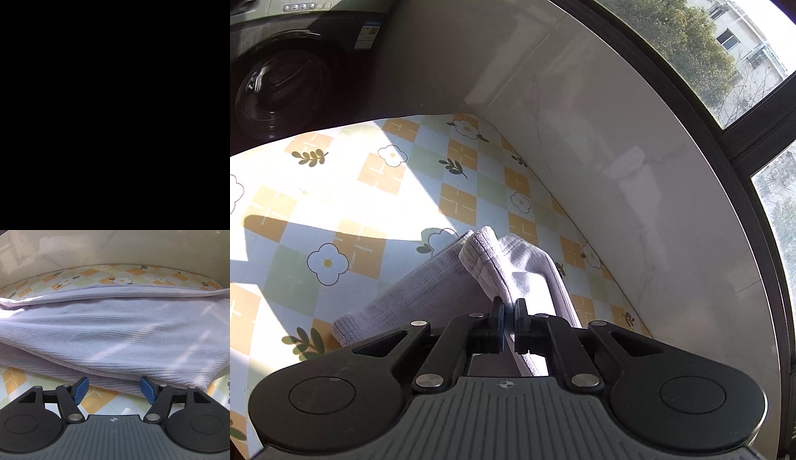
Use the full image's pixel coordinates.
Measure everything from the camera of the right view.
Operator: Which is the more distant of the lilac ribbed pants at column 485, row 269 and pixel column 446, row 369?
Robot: the lilac ribbed pants at column 485, row 269
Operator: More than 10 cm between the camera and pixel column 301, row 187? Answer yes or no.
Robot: yes
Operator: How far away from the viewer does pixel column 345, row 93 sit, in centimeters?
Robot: 64.1 cm
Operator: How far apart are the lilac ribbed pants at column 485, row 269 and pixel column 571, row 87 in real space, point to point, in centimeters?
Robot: 41.4 cm
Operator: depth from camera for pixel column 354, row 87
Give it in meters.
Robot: 0.656 m
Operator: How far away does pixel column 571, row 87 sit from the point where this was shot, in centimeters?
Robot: 41.8 cm
